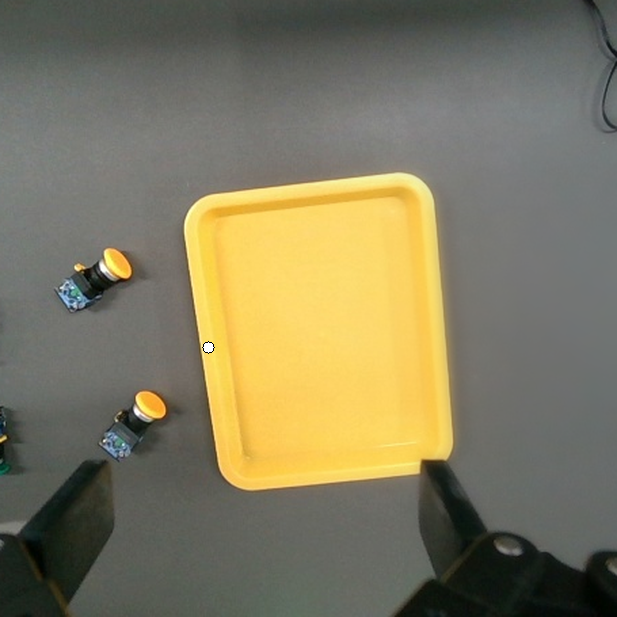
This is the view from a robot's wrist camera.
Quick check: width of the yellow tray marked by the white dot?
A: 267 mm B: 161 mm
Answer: A
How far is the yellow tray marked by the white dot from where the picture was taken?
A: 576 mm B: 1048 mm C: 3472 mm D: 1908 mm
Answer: A
